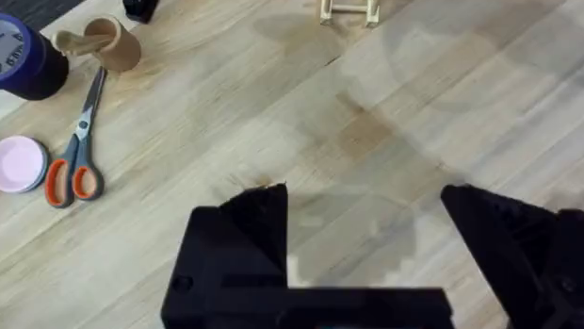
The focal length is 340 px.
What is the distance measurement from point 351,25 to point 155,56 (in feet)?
0.973

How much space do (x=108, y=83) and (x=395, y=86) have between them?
421mm

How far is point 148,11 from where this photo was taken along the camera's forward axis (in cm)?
51.6

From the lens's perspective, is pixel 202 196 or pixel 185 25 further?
pixel 185 25

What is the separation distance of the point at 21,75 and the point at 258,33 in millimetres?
323

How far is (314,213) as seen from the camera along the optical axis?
465 millimetres

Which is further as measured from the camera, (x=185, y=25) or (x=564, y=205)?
(x=185, y=25)

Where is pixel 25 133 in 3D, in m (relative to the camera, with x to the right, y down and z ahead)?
(-0.391, -0.046, 0.499)

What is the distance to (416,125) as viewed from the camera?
0.482 metres

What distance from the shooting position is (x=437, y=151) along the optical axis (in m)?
0.475

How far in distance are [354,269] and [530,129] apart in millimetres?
309

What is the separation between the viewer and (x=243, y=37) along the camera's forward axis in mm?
515

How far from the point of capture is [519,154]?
1.544 ft

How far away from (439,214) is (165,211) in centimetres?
37.2

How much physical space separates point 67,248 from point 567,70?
74.0cm

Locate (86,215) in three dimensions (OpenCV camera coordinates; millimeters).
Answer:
(-287, 71, 474)

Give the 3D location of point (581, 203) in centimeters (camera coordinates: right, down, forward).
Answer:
(38.2, 5.1, 45.7)

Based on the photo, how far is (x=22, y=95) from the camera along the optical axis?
48.1 cm

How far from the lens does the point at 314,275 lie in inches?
17.75

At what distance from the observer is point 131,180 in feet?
1.580
